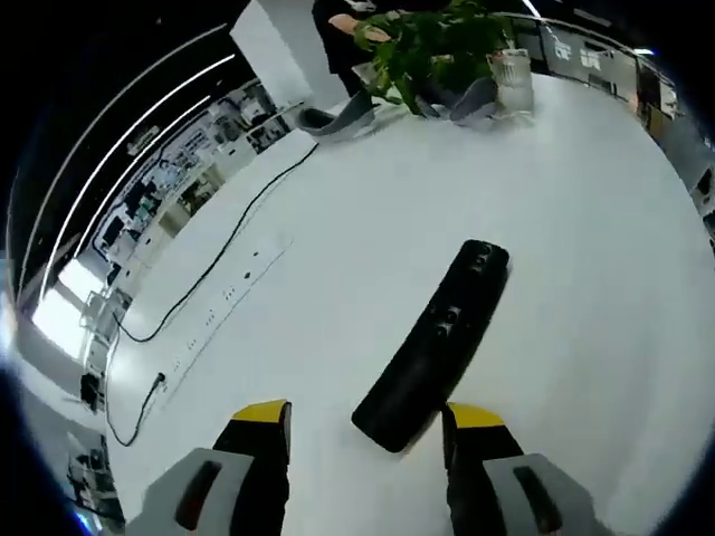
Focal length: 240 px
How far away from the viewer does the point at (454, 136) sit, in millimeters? It's 290 millimeters away.
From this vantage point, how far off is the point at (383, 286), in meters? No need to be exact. 0.19 meters.
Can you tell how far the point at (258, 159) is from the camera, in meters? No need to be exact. It's about 0.63 meters away.
